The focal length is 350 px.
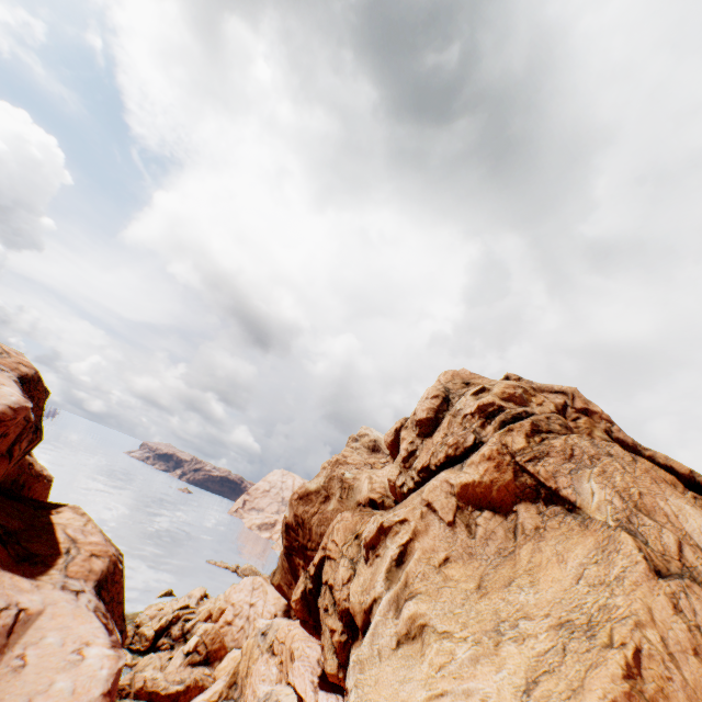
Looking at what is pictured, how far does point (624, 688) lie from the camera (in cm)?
1177

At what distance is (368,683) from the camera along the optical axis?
13.4 meters

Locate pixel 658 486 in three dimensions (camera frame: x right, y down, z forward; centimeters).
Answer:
(1816, 800, 2072)

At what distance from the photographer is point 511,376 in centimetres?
3262

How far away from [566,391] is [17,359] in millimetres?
43966

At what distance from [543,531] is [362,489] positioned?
1725 cm

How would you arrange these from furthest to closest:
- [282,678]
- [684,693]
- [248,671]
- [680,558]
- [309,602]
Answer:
[248,671] > [282,678] > [309,602] > [680,558] > [684,693]

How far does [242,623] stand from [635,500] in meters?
44.9

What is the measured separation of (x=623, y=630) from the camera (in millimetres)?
13266

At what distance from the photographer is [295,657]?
2631 centimetres

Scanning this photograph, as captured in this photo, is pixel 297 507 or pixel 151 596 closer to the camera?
pixel 297 507

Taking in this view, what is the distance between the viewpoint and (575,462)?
21.0 meters

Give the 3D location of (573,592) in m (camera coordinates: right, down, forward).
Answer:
(9.56, 10.41, 15.11)

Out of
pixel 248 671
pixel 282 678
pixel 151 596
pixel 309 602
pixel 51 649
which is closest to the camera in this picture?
pixel 51 649

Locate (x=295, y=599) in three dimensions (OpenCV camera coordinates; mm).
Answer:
(-3669, 16457, 23250)

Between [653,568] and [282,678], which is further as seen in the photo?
[282,678]

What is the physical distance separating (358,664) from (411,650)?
7.46 ft

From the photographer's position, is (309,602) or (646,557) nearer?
(646,557)

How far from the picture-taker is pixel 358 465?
7844 cm

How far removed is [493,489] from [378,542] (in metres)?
7.15

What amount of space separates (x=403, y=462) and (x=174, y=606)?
42098 millimetres

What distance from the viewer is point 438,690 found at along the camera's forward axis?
12.7 meters

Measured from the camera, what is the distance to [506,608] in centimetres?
1512
